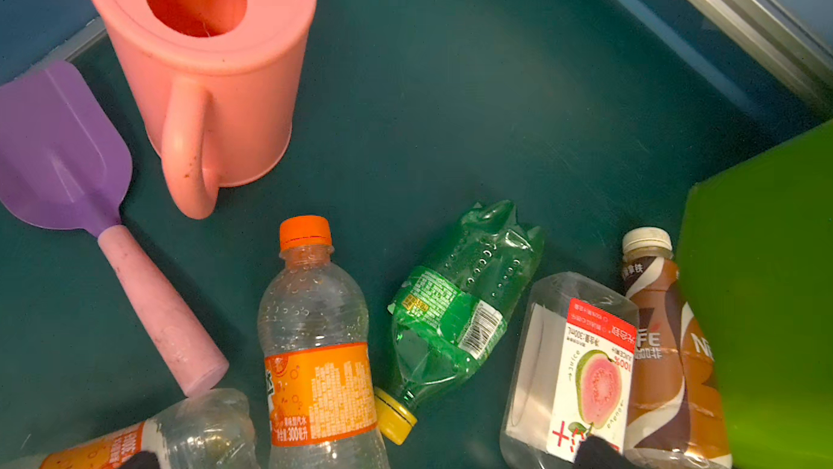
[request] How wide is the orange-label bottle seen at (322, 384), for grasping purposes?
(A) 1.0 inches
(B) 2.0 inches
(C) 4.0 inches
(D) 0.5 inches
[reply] B
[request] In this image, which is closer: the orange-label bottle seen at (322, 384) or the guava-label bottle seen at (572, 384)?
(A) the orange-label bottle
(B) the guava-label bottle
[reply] A
